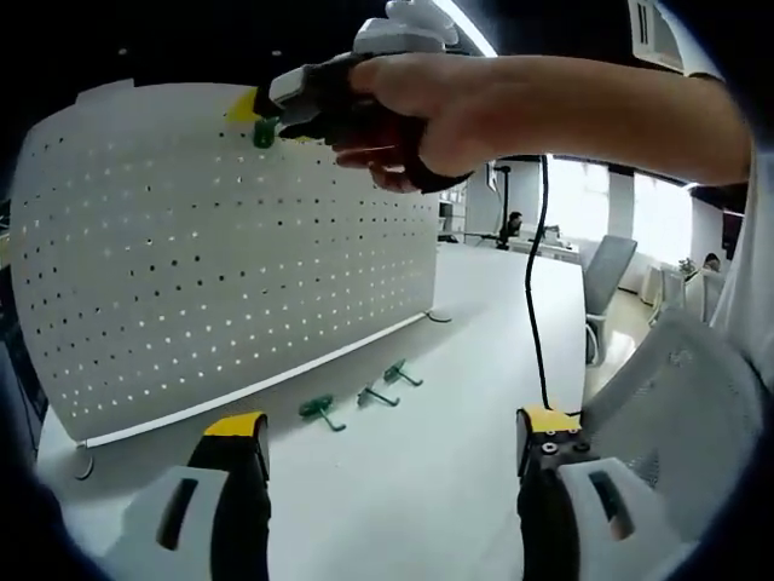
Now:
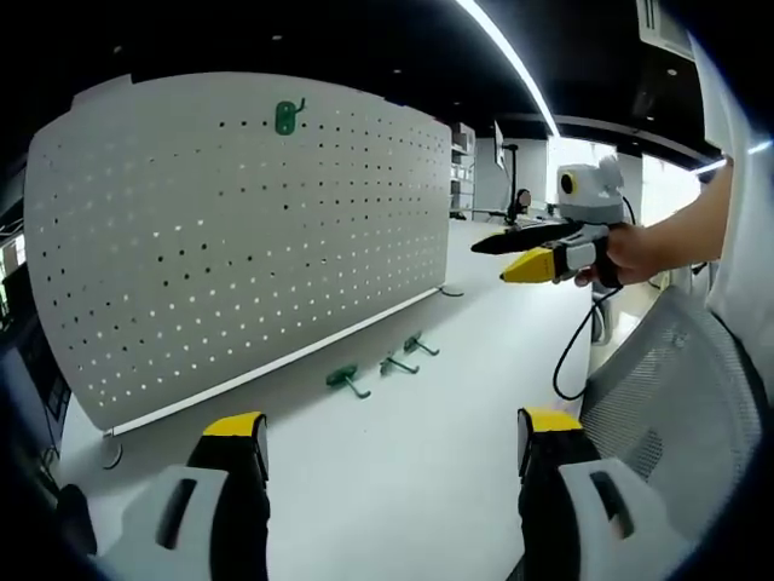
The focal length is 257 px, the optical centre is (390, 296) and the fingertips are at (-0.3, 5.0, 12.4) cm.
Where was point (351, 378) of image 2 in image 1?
[326, 409]
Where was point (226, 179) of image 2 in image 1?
[223, 191]
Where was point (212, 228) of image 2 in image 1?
[206, 239]
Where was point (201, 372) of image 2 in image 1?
[188, 387]
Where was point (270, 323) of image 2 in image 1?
[261, 341]
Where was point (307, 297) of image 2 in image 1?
[299, 316]
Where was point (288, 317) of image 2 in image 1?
[279, 336]
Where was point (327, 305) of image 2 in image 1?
[319, 325]
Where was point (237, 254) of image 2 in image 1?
[230, 269]
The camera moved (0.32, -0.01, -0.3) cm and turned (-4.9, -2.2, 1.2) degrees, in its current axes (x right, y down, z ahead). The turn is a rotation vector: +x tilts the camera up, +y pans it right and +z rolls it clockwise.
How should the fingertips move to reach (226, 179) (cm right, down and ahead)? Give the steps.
Same point in image 1: (223, 191)
Lens distortion: too large to triangulate
Estimated depth ≈ 20.7 cm
Right of the camera ≈ -17.1 cm
Down from the camera ≈ -12.1 cm
Offset = (right, down, depth) - fingertips = (-17.1, -12.1, 20.7) - (-0.3, 5.0, 12.4) = (-16.8, -17.1, 8.3) cm
Between the fingers? no
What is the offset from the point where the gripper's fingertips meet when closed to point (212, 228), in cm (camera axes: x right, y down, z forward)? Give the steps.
Same point in image 1: (206, 239)
Lens distortion: too large to triangulate
Estimated depth ≈ 21.3 cm
Right of the camera ≈ -18.6 cm
Down from the camera ≈ -7.1 cm
Offset = (right, down, depth) - fingertips = (-18.6, -7.1, 21.3) - (-0.3, 5.0, 12.4) = (-18.3, -12.1, 8.9) cm
Between the fingers? no
